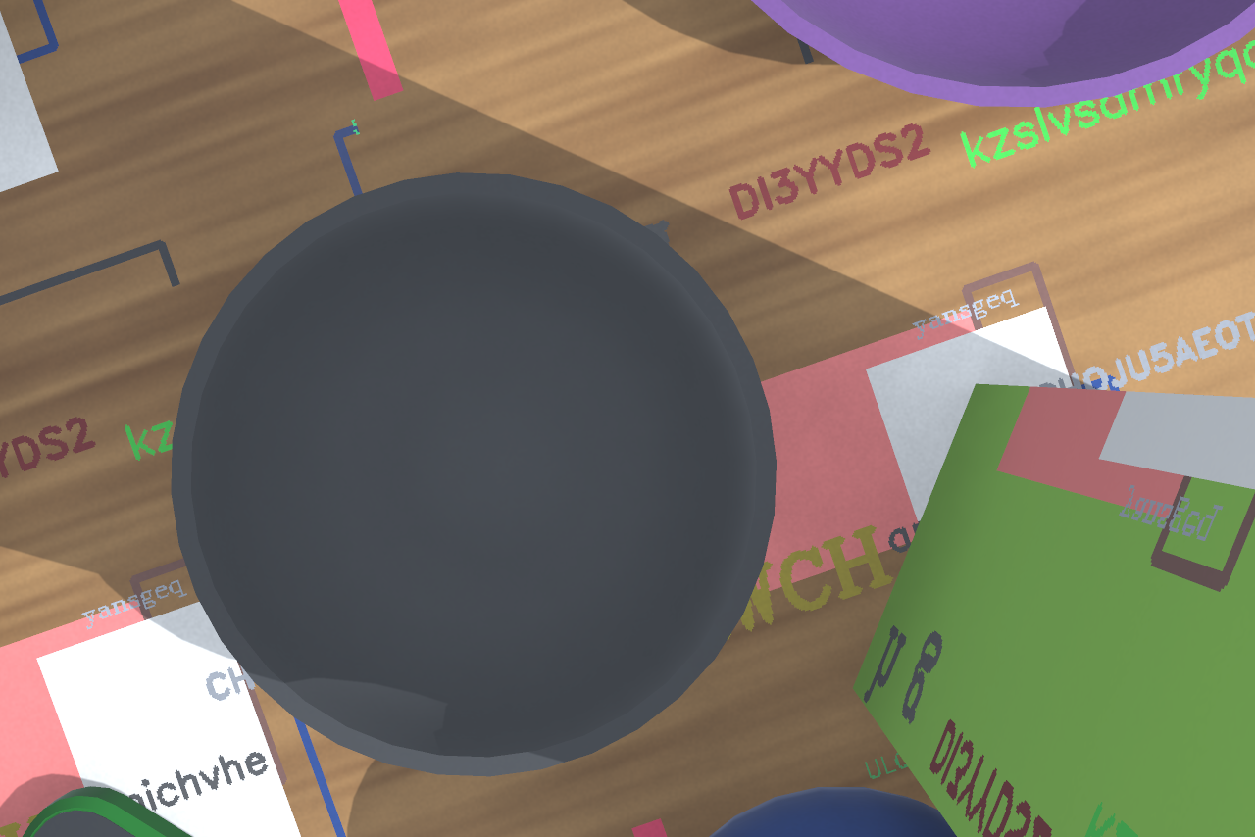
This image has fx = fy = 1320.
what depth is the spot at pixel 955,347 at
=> 9 inches
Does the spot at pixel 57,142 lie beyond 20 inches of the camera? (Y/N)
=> N
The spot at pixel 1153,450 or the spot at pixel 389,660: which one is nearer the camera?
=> the spot at pixel 1153,450
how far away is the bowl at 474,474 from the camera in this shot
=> 9 inches
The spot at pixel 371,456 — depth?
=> 9 inches
